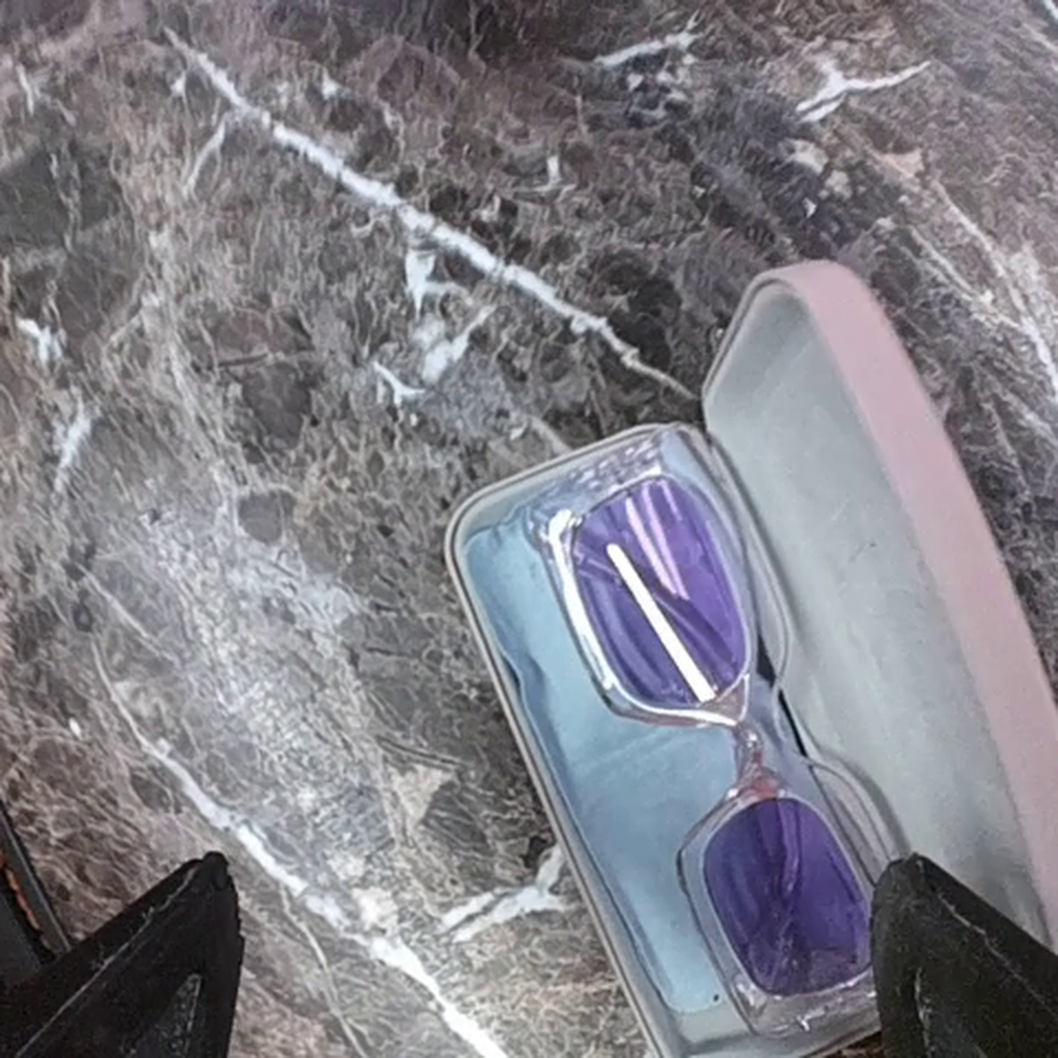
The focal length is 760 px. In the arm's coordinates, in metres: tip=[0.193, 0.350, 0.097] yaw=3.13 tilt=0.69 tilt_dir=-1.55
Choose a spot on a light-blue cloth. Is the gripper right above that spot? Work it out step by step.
Light-blue cloth: pixel (640, 783)
Spot straight below the gripper: (565, 833)
Error right in the picture ~ 0.018 m
Error up in the picture ~ 0.011 m
Picture right, in the arm's axes = (cos(yaw), sin(yaw)) = (cos(3.13), sin(3.13)) = (-1.000, 0.012)
Picture up, in the arm's axes = (-sin(yaw), cos(yaw)) = (-0.012, -1.000)
Move = error right * picture right + error up * picture up = 0.018 * (-1.000, 0.012) + 0.011 * (-0.012, -1.000) = (-0.018, -0.011) m
New position = tip + move = (0.193, 0.350) + (-0.018, -0.011) = (0.175, 0.339) m
Distance to move = sqrt((-0.018)**2 + (-0.011)**2) = 0.021 m
Lined up (within 0.02 m)? 0.021 >= 0.02, so no
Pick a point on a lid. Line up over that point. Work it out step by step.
Lid: pixel (913, 673)
Spot straight below the gripper: (565, 833)
Error right in the picture ~ 0.073 m
Error up in the picture ~ 0.034 m
Picture right, in the arm's axes = (cos(yaw), sin(yaw)) = (cos(3.13), sin(3.13)) = (-1.000, 0.012)
Picture up, in the arm's axes = (-sin(yaw), cos(yaw)) = (-0.012, -1.000)
Move = error right * picture right + error up * picture up = 0.073 * (-1.000, 0.012) + 0.034 * (-0.012, -1.000) = (-0.073, -0.033) m
New position = tip + move = (0.193, 0.350) + (-0.073, -0.033) = (0.120, 0.317) m
Distance to move = sqrt((-0.073)**2 + (-0.033)**2) = 0.080 m
Lined up before moving (within 0.02 m)? 0.080 >= 0.02, so no
